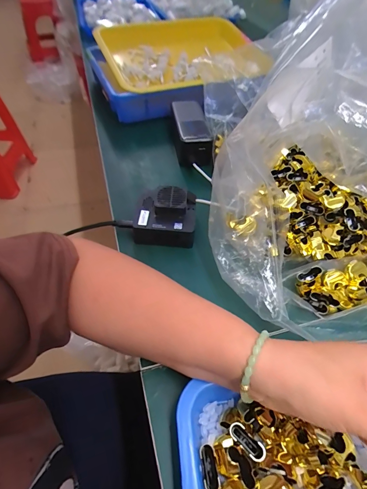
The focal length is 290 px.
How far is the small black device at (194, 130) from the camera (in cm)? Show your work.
Edges: (185, 100), (200, 166)
True size ≈ 11.7 cm
Size in the image = √((200 - 185)² + (166 - 100)²) = 68 px
Depth = focal length × true size / size in the image = 290 × 11.7 / 68 = 49.9 cm
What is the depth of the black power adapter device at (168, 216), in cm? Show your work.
Edges: (133, 222), (195, 221)
True size ≈ 8.2 cm
Size in the image = √((195 - 133)² + (222 - 221)²) = 62 px
Depth = focal length × true size / size in the image = 290 × 8.2 / 62 = 38.4 cm
